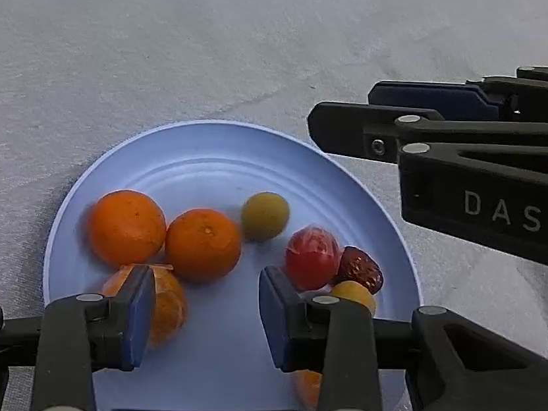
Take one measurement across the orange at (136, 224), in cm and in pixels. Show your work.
True size ≈ 3.8 cm
Endpoints: (87, 235), (164, 219)
Apparent size = √((164 - 87)² + (235 - 219)²) = 79 px
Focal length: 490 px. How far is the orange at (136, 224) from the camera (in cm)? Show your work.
Depth = focal length · true size / apparent size = 490 · 3.8 / 79 = 23.6 cm
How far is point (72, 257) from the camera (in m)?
0.223
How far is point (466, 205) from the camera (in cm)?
9.9
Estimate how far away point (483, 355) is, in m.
0.074
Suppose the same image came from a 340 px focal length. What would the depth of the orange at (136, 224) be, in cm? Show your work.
Depth = focal length · true size / apparent size = 340 · 3.8 / 79 = 16.4 cm
